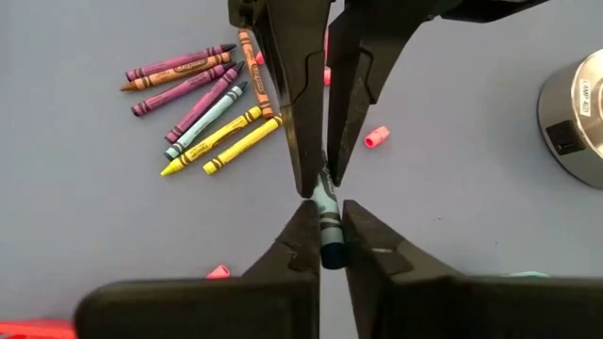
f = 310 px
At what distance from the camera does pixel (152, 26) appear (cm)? About 26.2 cm.
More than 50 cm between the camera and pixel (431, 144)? No.
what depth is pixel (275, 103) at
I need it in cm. About 26.2 cm.
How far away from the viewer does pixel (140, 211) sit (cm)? About 23.1 cm.
